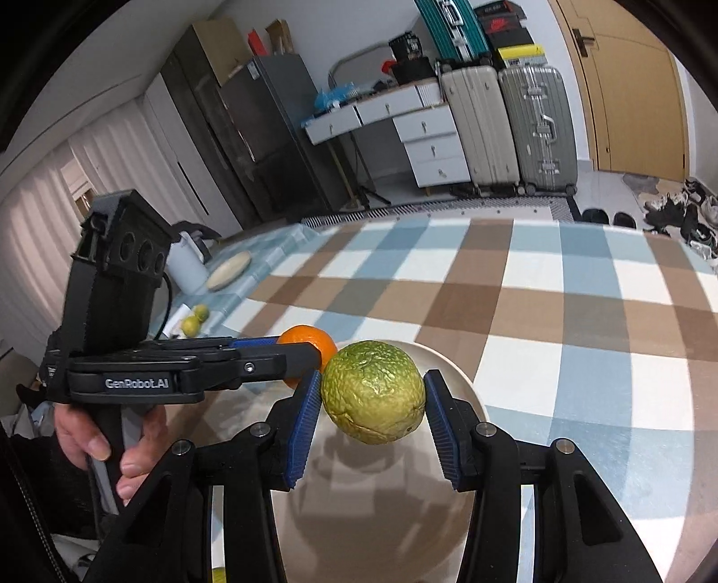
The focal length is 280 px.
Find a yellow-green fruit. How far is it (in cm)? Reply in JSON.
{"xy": [372, 385], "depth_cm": 10.2}
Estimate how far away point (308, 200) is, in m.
2.074
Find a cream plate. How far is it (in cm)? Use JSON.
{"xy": [370, 513], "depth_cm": 14.5}
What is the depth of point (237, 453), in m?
0.064
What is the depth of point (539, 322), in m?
0.209
